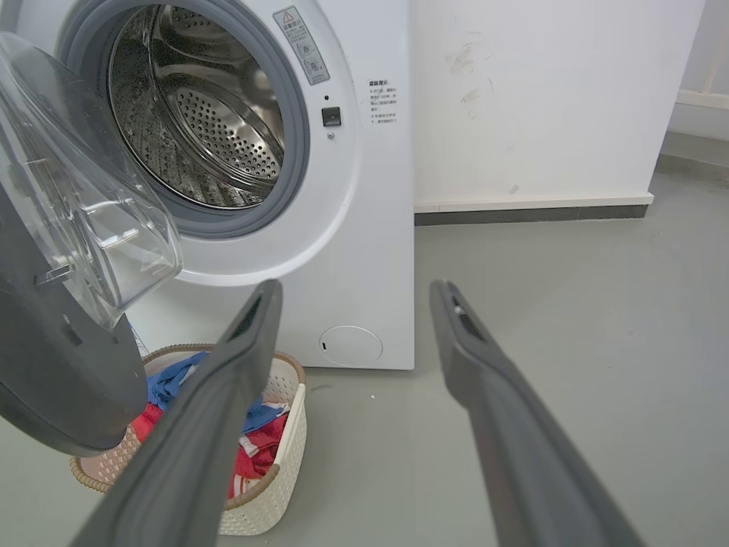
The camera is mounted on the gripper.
Q1. Need the farther of point (721, 287) and point (361, 522) from the camera.
A1. point (721, 287)

Q2. From where this photo was taken, how far away is point (378, 74), in centimeters?
A2. 39.9

Q3. How far is point (343, 233) from me, looking through this camera, in centimeters?
A3. 52.0

Q4. Range to point (340, 198), in centimeters?
A4. 50.9

Q5. Point (322, 232): more than 40 centimetres from the lens or not?
A5. Yes

Q6. How much distance separates the camera from point (54, 24), in centimeters?
A6. 41.1

